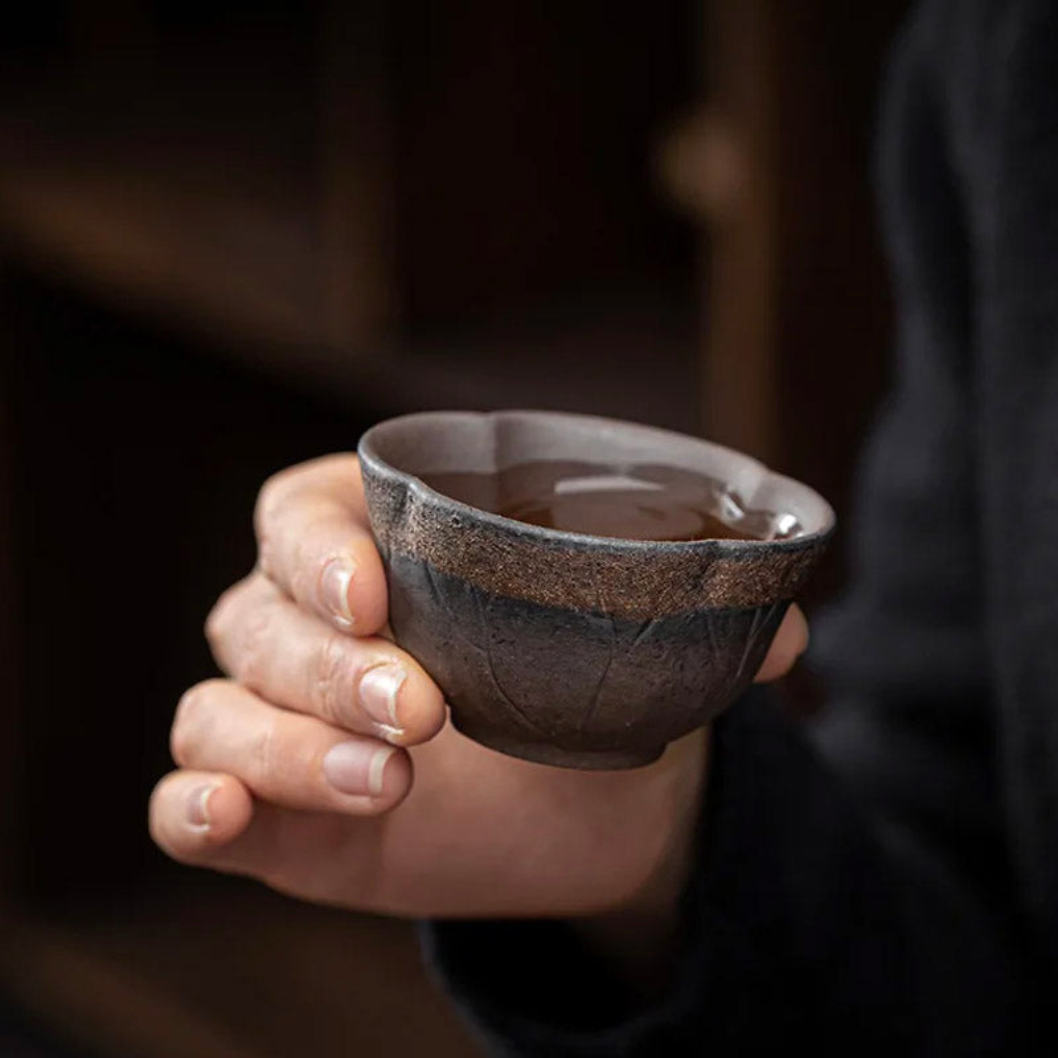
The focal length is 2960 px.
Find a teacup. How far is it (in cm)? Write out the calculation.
Position in the image: (577, 594)
Opposite edges: (374, 530), (771, 638)
Span in pixels = sqrt((771 - 374)^2 + (638 - 530)^2) = 411 px
True span: about 7.1 cm
Distance from the camera = focal length * true span / span in pixels = 2960 * 7.1 / 411 = 51.1 cm
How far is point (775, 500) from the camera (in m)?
0.532
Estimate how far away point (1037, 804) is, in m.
0.715
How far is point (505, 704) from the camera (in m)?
0.517
